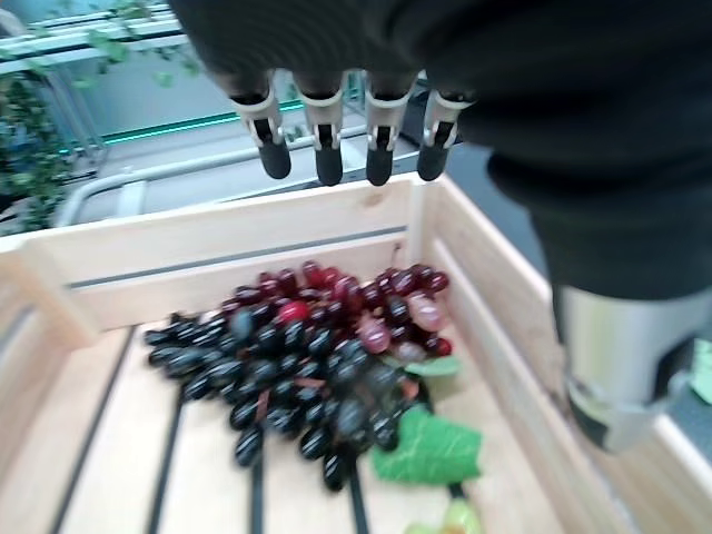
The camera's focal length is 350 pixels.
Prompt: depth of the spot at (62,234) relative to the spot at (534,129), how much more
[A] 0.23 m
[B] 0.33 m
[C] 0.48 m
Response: [A]

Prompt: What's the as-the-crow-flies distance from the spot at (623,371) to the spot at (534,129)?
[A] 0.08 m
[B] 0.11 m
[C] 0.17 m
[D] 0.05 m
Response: [D]

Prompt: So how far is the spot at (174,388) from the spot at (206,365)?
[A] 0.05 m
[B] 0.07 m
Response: [B]

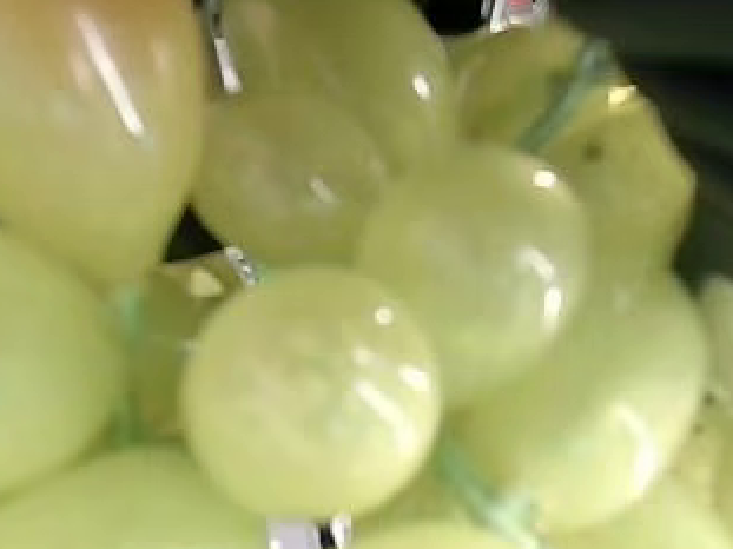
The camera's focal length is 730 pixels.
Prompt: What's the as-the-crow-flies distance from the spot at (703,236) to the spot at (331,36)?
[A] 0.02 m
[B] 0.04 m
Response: [B]

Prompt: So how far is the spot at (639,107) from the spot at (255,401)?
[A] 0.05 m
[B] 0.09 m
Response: [A]

